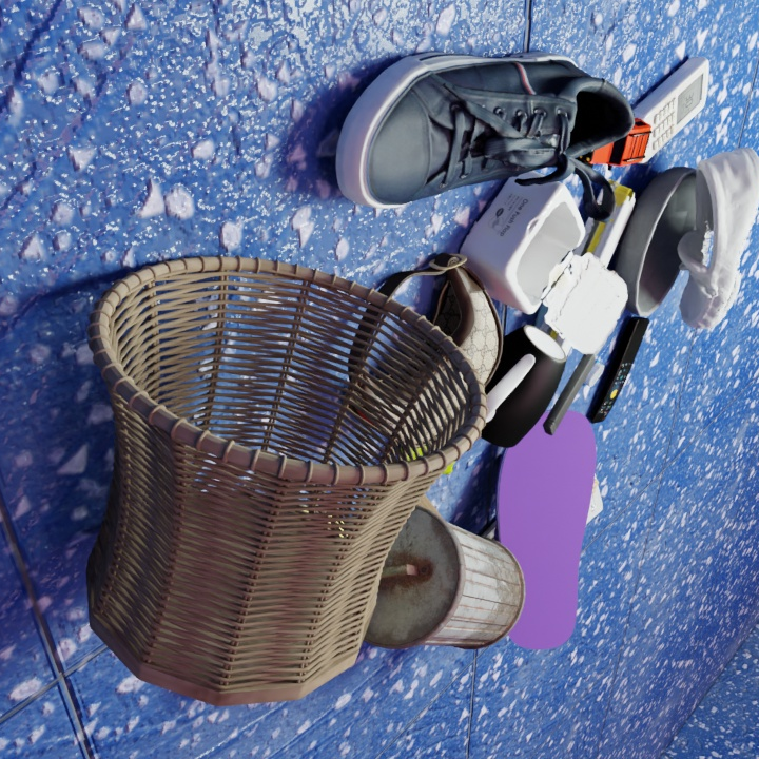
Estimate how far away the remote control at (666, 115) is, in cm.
103.3
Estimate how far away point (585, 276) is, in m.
0.998
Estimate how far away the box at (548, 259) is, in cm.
91.3
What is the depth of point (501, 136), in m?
0.676
